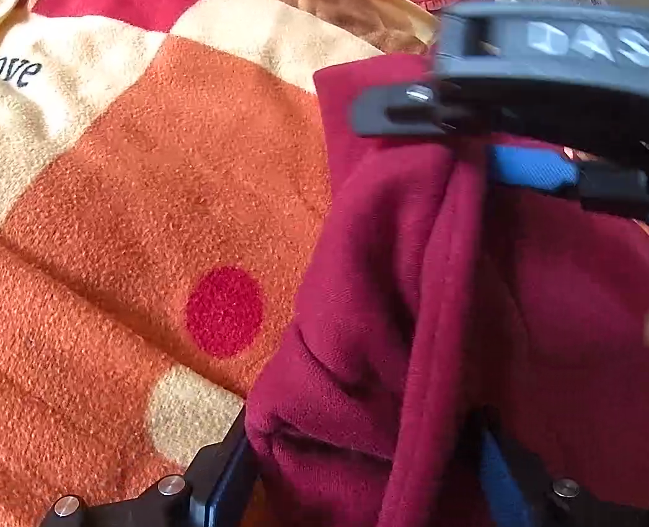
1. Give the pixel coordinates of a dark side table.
Not in the image.
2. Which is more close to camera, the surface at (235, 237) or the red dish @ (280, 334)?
Not in view.
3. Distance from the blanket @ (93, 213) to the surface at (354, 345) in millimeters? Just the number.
103
